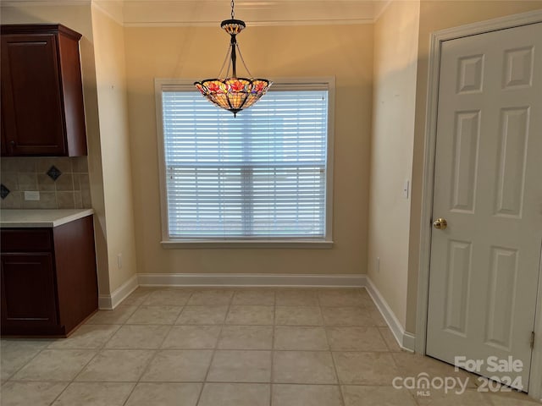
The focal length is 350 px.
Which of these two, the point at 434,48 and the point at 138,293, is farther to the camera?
the point at 138,293

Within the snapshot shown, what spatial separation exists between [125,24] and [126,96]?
0.68m

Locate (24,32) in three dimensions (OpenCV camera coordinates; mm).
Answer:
(-1907, -1323, 2699)

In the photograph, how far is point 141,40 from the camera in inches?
136

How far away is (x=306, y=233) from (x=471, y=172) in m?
1.84

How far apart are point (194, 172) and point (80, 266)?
1374 mm

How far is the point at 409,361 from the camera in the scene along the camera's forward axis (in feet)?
7.95

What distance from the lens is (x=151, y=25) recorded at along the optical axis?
3.41 metres

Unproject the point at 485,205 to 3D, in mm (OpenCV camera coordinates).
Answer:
(1326, 18, 2150)

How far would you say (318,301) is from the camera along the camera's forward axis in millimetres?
3414

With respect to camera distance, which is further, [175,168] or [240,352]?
[175,168]

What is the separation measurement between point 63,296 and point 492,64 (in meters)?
3.39

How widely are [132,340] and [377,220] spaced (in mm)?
2370

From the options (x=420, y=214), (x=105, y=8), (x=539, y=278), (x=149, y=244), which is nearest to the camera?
(x=539, y=278)

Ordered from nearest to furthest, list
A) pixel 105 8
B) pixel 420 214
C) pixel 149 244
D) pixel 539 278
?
1. pixel 539 278
2. pixel 420 214
3. pixel 105 8
4. pixel 149 244

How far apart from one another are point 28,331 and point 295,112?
300 cm

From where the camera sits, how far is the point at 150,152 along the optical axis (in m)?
3.62

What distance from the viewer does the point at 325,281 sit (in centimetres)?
376

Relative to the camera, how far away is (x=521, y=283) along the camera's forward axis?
2.07 metres

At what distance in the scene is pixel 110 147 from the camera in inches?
127

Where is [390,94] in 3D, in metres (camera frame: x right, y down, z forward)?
(1.00, -0.90, 2.89)

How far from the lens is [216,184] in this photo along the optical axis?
3.66 meters
